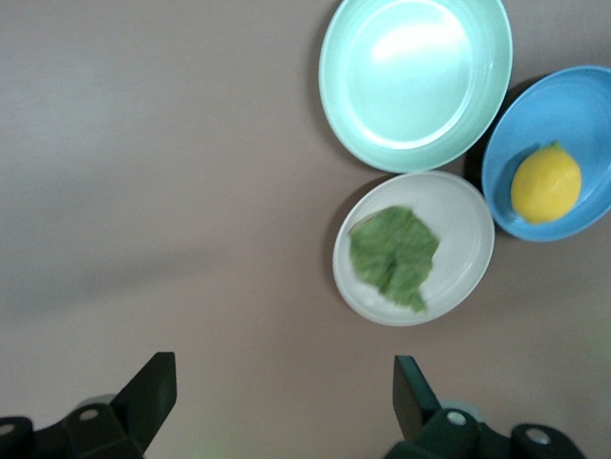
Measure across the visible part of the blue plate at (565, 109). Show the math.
Actual span ≈ 19.2 cm
Endpoints: (546, 76), (546, 240)
Span in pixels = 240 - 76 = 164 px
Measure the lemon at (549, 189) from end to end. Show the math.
Actual span ≈ 7.2 cm
Endpoints: (522, 162), (570, 210)
Span in pixels = √((570 - 522)² + (210 - 162)²) = 68 px
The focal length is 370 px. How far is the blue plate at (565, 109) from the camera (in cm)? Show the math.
Distance from the camera = focal length · actual span / span in pixels = 370 · 19.2 / 164 = 43.3 cm
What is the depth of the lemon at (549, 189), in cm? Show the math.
Distance from the camera = focal length · actual span / span in pixels = 370 · 7.2 / 68 = 39.2 cm
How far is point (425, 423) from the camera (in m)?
0.112
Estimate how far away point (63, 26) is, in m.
0.336
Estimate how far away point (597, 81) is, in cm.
39.7
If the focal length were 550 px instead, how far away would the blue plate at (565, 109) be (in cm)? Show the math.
Distance from the camera = focal length · actual span / span in pixels = 550 · 19.2 / 164 = 64.4 cm
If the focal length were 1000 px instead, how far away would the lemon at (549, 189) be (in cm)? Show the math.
Distance from the camera = focal length · actual span / span in pixels = 1000 · 7.2 / 68 = 105.9 cm
